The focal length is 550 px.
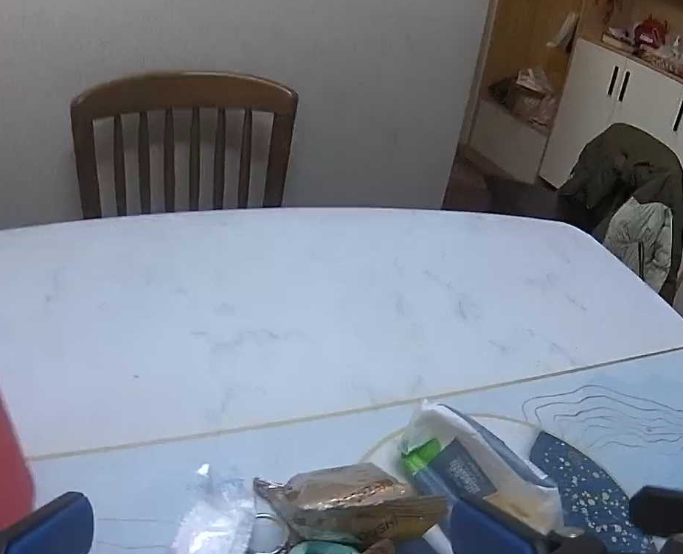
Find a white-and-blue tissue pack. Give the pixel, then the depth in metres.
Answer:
(472, 465), 0.294 metres

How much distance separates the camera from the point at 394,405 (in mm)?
384

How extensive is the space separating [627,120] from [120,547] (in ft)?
8.02

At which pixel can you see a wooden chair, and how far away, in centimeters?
(186, 93), 98.4 centimeters

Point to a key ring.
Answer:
(265, 535)

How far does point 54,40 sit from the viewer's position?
35.62 inches

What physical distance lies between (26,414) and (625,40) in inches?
110.21

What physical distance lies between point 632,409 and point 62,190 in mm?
1122

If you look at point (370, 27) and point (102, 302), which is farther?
point (370, 27)

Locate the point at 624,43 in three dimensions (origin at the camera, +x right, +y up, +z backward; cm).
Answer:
(136.6, 116.4, -222.4)

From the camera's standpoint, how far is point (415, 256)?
56.8cm

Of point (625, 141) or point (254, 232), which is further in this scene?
point (625, 141)

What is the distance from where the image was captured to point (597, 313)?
1.808 feet

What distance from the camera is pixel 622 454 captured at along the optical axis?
38.3 cm

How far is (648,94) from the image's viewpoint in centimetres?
197.5

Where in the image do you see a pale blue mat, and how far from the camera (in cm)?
(656, 414), 43.3 cm

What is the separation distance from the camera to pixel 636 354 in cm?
50.6

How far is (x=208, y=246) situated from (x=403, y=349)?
21.2 centimetres

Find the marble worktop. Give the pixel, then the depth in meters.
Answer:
(288, 311), 0.454 meters

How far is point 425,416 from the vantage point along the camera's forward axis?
30.9cm

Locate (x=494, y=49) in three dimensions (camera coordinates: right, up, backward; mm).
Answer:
(882, 1308, -2859)

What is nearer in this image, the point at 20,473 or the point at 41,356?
the point at 20,473

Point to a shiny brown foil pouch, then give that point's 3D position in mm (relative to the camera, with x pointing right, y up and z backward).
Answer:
(347, 495), at (4, -103, -248)
